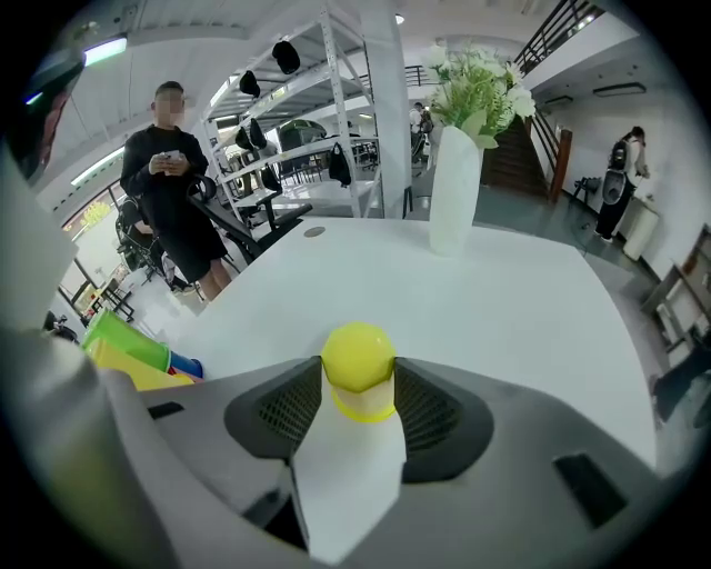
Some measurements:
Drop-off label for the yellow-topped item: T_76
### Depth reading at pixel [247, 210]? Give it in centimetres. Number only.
230.4

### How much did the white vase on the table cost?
I can't tell the vase's price from a photo.

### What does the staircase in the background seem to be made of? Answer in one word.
Wood

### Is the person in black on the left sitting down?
No, they're standing.

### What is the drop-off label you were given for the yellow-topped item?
The drop-off label for the yellow-topped item is T_76.

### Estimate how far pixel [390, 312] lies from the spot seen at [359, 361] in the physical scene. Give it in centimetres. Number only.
11.7

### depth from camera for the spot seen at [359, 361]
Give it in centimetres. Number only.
10.6

